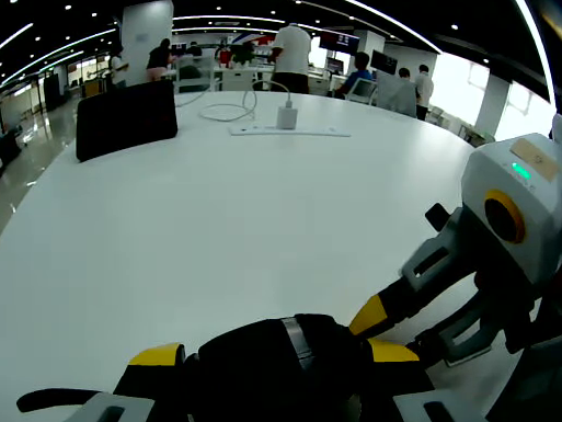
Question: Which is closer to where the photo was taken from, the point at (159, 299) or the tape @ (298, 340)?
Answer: the tape @ (298, 340)

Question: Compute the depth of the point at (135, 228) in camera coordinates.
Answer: 22.2 cm

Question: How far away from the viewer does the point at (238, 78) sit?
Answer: 271.2 cm

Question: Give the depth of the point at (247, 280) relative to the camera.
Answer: 19.2 cm

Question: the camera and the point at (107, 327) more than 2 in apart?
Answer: yes

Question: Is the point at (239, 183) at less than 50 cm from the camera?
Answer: yes

